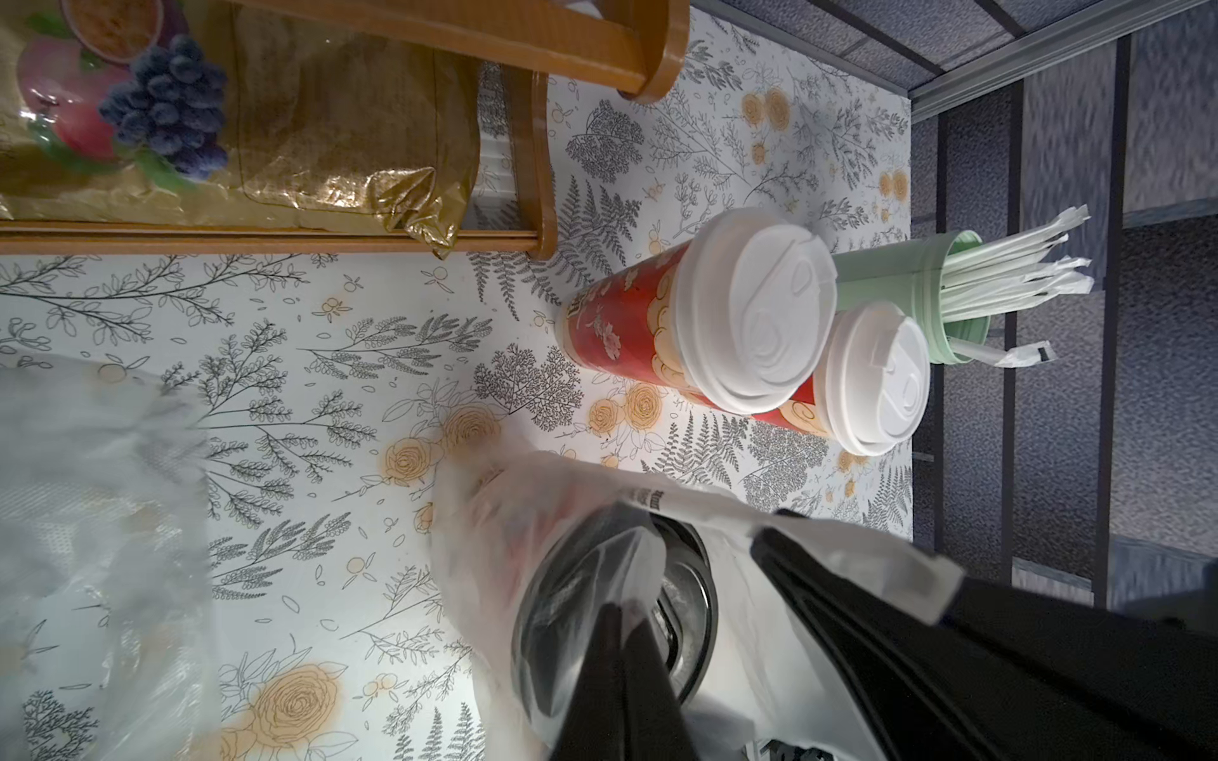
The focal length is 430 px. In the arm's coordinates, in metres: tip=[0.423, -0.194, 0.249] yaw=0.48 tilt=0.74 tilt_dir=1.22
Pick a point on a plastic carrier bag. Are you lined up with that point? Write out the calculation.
Plastic carrier bag: pixel (120, 559)
Spot straight below the gripper: (426, 463)
Error right in the picture ≈ -0.138 m
Error up in the picture ≈ -0.029 m
Picture right, in the arm's axes = (cos(yaw), sin(yaw)) = (cos(0.48), sin(0.48)) = (0.887, 0.462)
Picture up, in the arm's axes = (-sin(yaw), cos(yaw)) = (-0.462, 0.887)
Move = error right · picture right + error up · picture up = -0.138 · (0.887, 0.462) + (-0.029) · (-0.462, 0.887) = (-0.109, -0.089) m
Target = tip + move = (0.423, -0.194) + (-0.109, -0.089) = (0.314, -0.283) m
Length of the move = √((-0.109)² + (-0.089)²) = 0.141 m
Lined up (within 0.02 m)? 0.141 ≥ 0.02, so no
